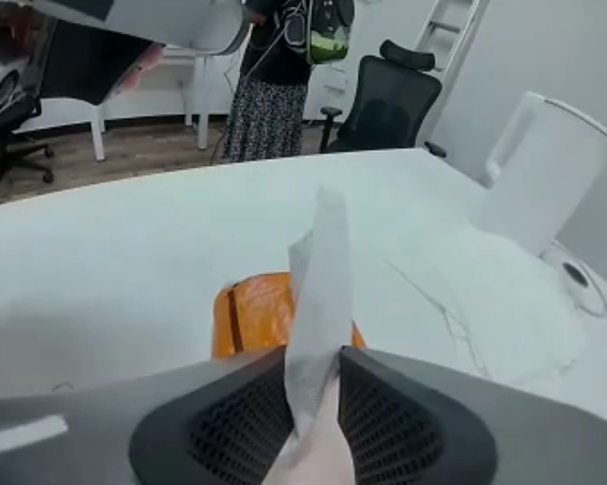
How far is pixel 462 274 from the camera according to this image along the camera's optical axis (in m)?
0.287

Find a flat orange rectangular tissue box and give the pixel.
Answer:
[249,314]

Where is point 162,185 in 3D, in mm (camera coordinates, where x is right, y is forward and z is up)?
(-177, 314, 69)

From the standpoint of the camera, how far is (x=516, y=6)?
1174 millimetres

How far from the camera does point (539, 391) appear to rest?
18.8 centimetres

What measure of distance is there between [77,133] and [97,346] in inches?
99.78

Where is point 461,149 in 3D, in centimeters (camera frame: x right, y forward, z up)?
(129.9, 193.5, 76.1)

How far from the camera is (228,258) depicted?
0.255 m

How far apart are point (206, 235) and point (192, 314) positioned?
91 millimetres

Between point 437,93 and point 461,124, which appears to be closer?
point 437,93

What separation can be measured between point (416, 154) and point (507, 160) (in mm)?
254

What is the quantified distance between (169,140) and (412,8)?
2.386 metres

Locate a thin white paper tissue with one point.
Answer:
(321, 283)

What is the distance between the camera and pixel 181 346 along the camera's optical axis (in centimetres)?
18.7

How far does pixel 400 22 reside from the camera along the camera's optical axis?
1.891 meters

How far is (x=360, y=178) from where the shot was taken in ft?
1.426

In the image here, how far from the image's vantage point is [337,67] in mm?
2421

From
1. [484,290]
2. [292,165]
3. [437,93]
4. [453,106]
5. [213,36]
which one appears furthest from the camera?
[453,106]

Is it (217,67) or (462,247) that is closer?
(462,247)
